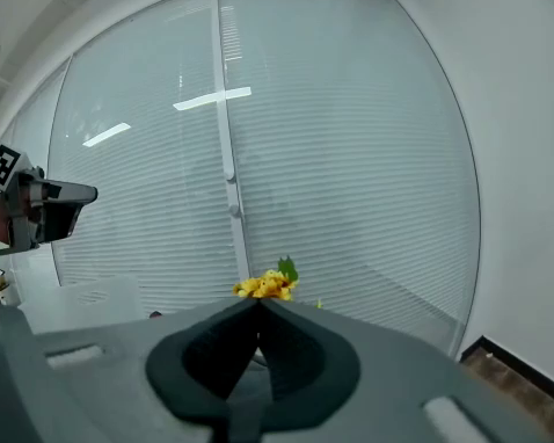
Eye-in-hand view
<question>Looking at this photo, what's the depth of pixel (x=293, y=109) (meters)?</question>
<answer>0.533 m</answer>
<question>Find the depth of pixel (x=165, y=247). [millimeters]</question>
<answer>556 mm</answer>
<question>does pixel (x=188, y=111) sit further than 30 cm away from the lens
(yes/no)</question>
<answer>yes</answer>
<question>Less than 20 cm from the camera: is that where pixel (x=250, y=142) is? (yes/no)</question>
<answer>no</answer>
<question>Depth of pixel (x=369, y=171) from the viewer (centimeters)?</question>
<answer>55.8 cm</answer>
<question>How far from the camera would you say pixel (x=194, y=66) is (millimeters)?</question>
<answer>505 mm</answer>
